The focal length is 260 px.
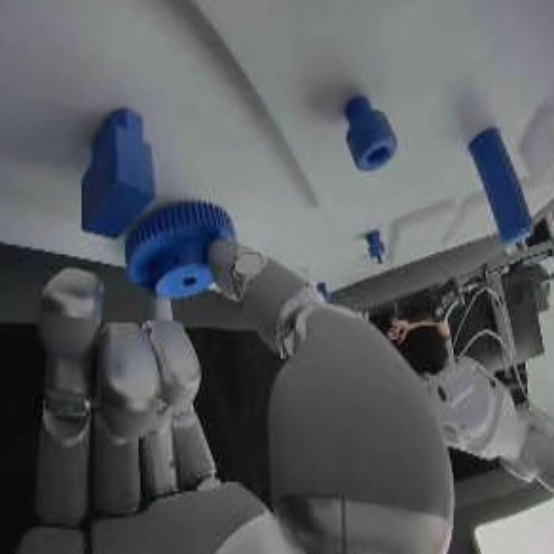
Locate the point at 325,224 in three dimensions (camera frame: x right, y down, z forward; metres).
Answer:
(0.033, -0.029, 0.176)

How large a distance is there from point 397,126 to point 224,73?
0.069 metres

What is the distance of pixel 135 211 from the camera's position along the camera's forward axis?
0.204ft

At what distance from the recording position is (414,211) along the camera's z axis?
18.9 centimetres

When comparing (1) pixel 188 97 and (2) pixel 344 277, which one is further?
(2) pixel 344 277

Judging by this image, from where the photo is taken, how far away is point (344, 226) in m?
0.187

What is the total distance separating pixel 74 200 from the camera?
81 mm

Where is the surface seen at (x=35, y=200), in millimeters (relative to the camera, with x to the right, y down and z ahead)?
(-90, -30, 69)

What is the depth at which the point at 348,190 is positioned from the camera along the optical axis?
0.453ft

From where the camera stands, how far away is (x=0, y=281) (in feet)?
0.323

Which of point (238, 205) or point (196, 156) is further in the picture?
point (238, 205)

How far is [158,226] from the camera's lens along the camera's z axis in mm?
106

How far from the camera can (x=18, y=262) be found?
0.094 metres

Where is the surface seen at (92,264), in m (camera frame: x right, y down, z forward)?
(-0.109, -0.010, 0.127)

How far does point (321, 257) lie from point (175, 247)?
0.482ft

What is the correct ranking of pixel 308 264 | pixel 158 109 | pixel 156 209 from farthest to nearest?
1. pixel 308 264
2. pixel 156 209
3. pixel 158 109

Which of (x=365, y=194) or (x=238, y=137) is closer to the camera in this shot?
(x=238, y=137)

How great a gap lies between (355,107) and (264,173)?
0.163 ft

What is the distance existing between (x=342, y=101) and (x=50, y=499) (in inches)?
5.42

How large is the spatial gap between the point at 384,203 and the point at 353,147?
4.31 inches

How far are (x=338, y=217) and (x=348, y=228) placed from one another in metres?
0.025

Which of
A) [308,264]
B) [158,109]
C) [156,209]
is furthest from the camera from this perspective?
[308,264]

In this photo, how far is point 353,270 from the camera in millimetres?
304
